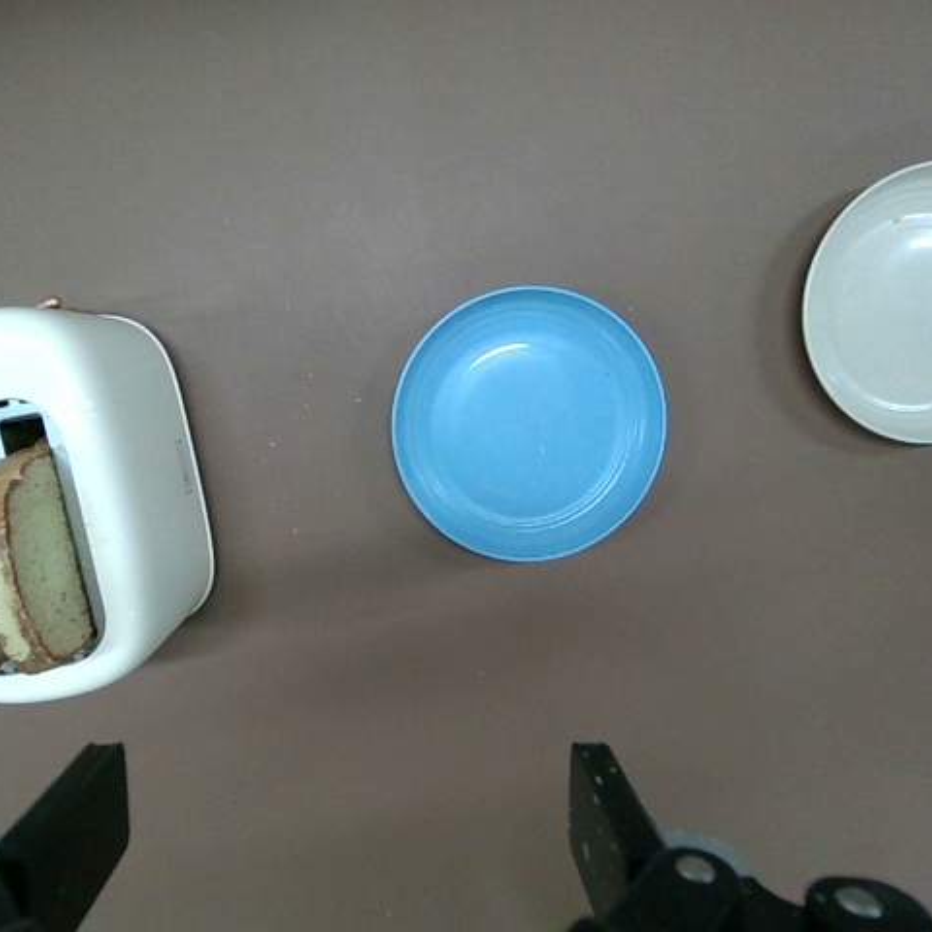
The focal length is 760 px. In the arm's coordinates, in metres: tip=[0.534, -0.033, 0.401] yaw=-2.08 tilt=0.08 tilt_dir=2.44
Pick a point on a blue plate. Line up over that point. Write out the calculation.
Blue plate: pixel (529, 408)
Spot straight below the gripper: (392, 468)
Error right in the image ≈ 0.103 m
Error up in the image ≈ 0.044 m
Image right, in the arm's axes = (cos(yaw), sin(yaw)) = (cos(-2.08), sin(-2.08)) = (-0.487, -0.873)
Image up, in the arm's axes = (-sin(yaw), cos(yaw)) = (0.873, -0.487)
Move = error right × image right + error up × image up = 0.103 × (-0.487, -0.873) + 0.044 × (0.873, -0.487) = (-0.012, -0.111) m
Target = tip + move = (0.534, -0.033) + (-0.012, -0.111) = (0.522, -0.144) m
Distance to move = √((-0.012)² + (-0.111)²) = 0.112 m
Lined up before moving (within 0.02 m)? 0.112 ≥ 0.02, so no
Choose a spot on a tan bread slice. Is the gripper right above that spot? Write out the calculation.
Tan bread slice: pixel (24, 552)
Spot straight below the gripper: (392, 468)
Error right in the image ≈ -0.173 m
Error up in the image ≈ -0.003 m
Image right, in the arm's axes = (cos(yaw), sin(yaw)) = (cos(-2.08), sin(-2.08)) = (-0.487, -0.873)
Image up, in the arm's axes = (-sin(yaw), cos(yaw)) = (0.873, -0.487)
Move = error right × image right + error up × image up = -0.173 × (-0.487, -0.873) + (-0.003) × (0.873, -0.487) = (0.082, 0.152) m
Target = tip + move = (0.534, -0.033) + (0.082, 0.152) = (0.616, 0.119) m
Distance to move = √(0.082² + 0.152²) = 0.173 m
Lined up (within 0.02 m)? 0.173 ≥ 0.02, so no
